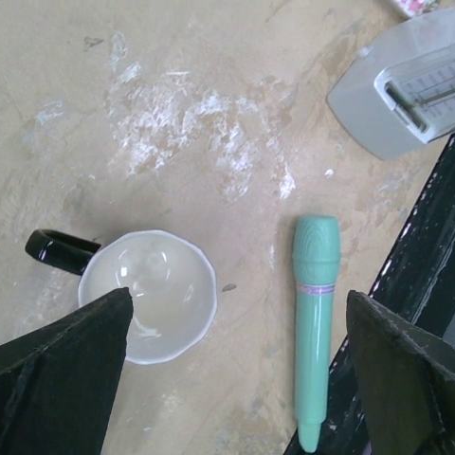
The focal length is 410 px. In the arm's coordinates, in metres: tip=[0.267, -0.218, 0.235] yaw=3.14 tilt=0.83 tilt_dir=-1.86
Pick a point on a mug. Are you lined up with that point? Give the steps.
Mug: at (152, 263)
Going straight down, the gripper lands at: (191, 259)
Error right in the picture ~ -0.024 m
Error up in the picture ~ -0.002 m
Picture right, in the arm's axes = (cos(yaw), sin(yaw)) = (cos(3.14), sin(3.14)) = (-1.000, 0.002)
Picture up, in the arm's axes = (-sin(yaw), cos(yaw)) = (-0.002, -1.000)
Move = error right * picture right + error up * picture up = -0.024 * (-1.000, 0.002) + (-0.002) * (-0.002, -1.000) = (0.024, 0.002) m
Goal = tip + move = (0.267, -0.218) + (0.024, 0.002) = (0.291, -0.216) m
Distance to move = sqrt(0.024**2 + 0.002**2) = 0.024 m
Lined up (within 0.02 m)? 0.024 >= 0.02, so no
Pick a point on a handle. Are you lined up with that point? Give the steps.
Handle: at (60, 250)
Going straight down, the gripper lands at: (191, 259)
Error right in the picture ~ -0.077 m
Error up in the picture ~ 0.007 m
Picture right, in the arm's axes = (cos(yaw), sin(yaw)) = (cos(3.14), sin(3.14)) = (-1.000, 0.002)
Picture up, in the arm's axes = (-sin(yaw), cos(yaw)) = (-0.002, -1.000)
Move = error right * picture right + error up * picture up = -0.077 * (-1.000, 0.002) + 0.007 * (-0.002, -1.000) = (0.077, -0.007) m
Goal = tip + move = (0.267, -0.218) + (0.077, -0.007) = (0.344, -0.225) m
Distance to move = sqrt(0.077**2 + (-0.007)**2) = 0.077 m
Lined up (within 0.02 m)? 0.077 >= 0.02, so no
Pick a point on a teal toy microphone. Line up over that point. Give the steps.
Teal toy microphone: at (317, 241)
Going straight down, the gripper lands at: (191, 259)
Error right in the picture ~ 0.121 m
Error up in the picture ~ 0.005 m
Picture right, in the arm's axes = (cos(yaw), sin(yaw)) = (cos(3.14), sin(3.14)) = (-1.000, 0.002)
Picture up, in the arm's axes = (-sin(yaw), cos(yaw)) = (-0.002, -1.000)
Move = error right * picture right + error up * picture up = 0.121 * (-1.000, 0.002) + 0.005 * (-0.002, -1.000) = (-0.121, -0.005) m
Goal = tip + move = (0.267, -0.218) + (-0.121, -0.005) = (0.146, -0.223) m
Distance to move = sqrt((-0.121)**2 + (-0.005)**2) = 0.121 m
Already lined up (within 0.02 m)? 0.121 >= 0.02, so no
